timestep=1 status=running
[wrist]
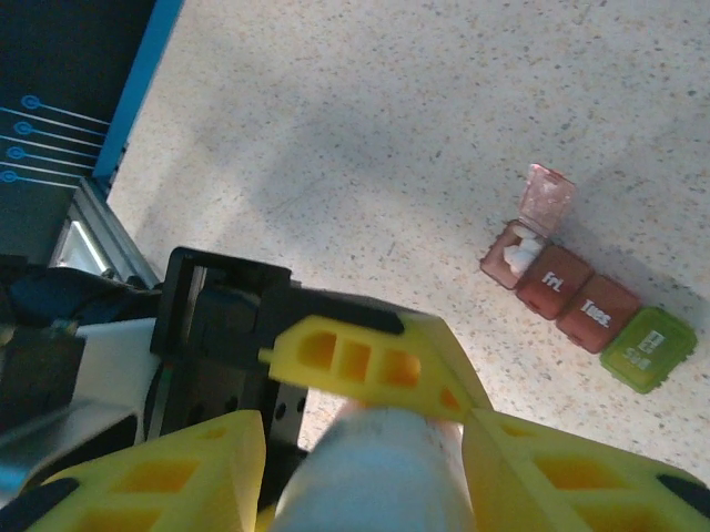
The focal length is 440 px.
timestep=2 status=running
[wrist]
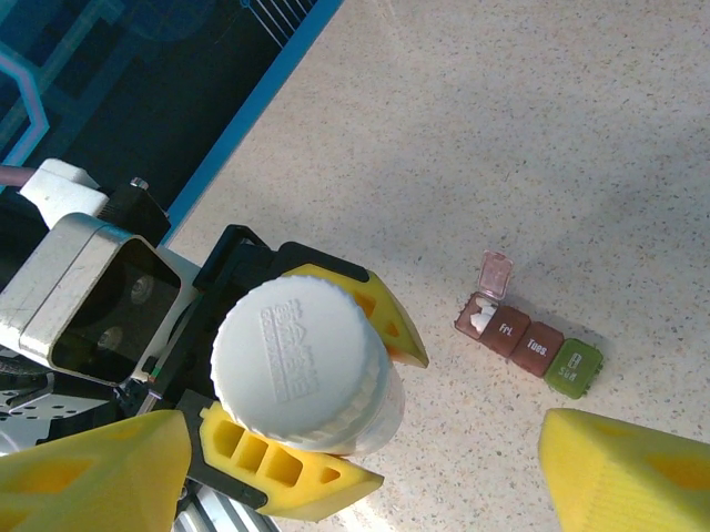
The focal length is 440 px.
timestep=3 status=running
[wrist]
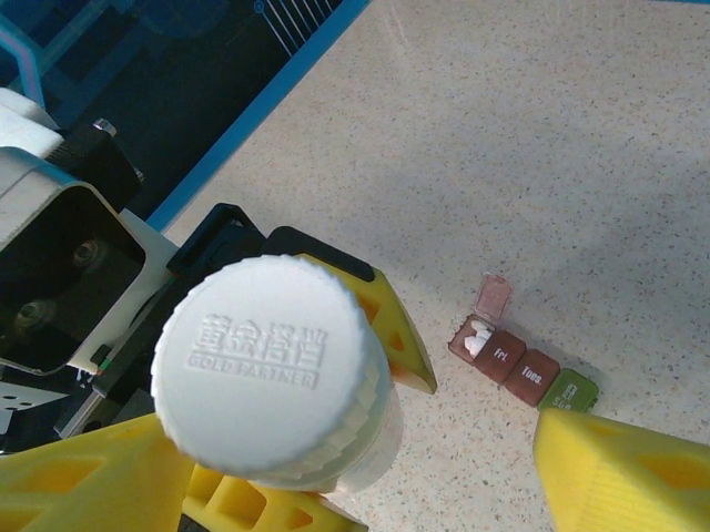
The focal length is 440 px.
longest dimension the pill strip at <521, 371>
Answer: Roughly 11.3 cm
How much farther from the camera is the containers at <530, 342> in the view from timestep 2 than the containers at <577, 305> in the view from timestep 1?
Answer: 10.3 cm
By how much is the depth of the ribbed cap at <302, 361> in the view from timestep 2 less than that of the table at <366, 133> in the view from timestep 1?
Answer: 25.0 cm
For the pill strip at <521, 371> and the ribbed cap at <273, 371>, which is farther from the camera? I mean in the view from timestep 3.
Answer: The pill strip
